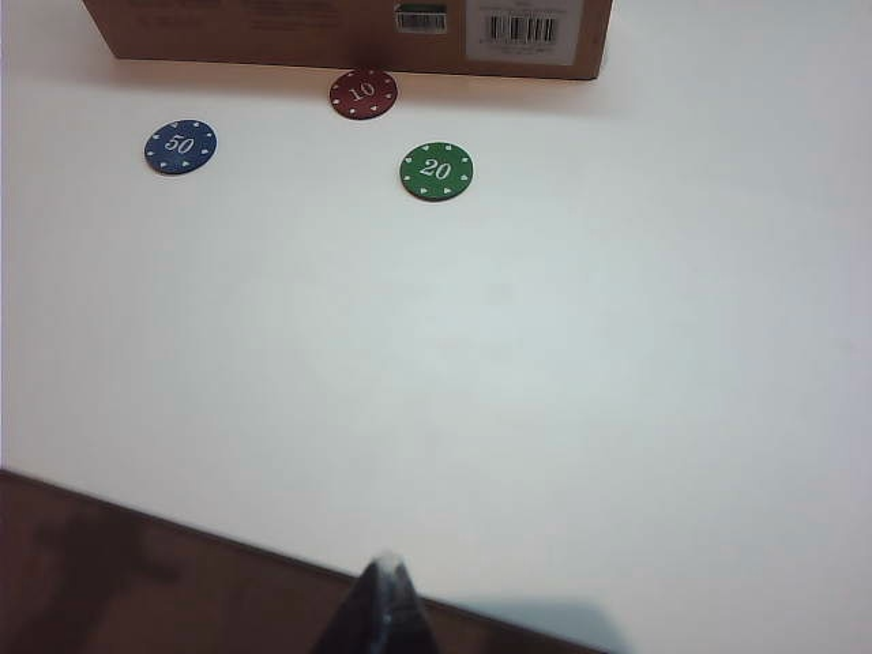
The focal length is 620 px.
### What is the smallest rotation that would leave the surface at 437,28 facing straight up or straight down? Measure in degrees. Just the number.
88

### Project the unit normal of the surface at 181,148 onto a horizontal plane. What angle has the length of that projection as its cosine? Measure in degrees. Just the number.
89

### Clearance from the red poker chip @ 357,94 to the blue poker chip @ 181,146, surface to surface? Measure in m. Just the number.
0.067

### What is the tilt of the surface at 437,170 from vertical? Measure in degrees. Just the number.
89

